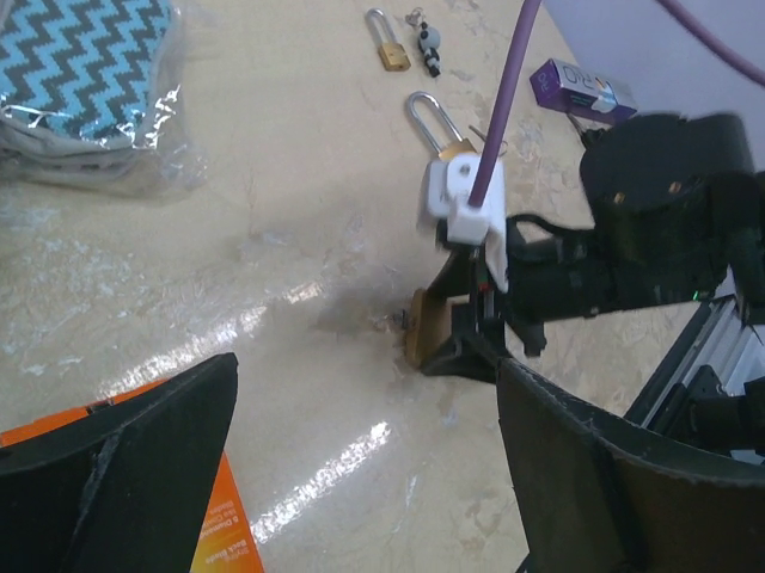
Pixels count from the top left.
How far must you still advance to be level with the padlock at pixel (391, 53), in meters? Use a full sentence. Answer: The forward offset of the padlock at pixel (391, 53) from the gripper's fingertips along the tool axis is 0.433 meters.
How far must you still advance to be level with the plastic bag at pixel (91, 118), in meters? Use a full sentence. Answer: The forward offset of the plastic bag at pixel (91, 118) from the gripper's fingertips along the tool axis is 0.172 meters.
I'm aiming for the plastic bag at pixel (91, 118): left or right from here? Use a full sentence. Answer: From the hand's current position, the plastic bag at pixel (91, 118) is to the left.
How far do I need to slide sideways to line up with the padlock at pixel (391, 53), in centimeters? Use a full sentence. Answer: To line the gripper up with the padlock at pixel (391, 53), it needs to move 1.3 centimeters to the right.
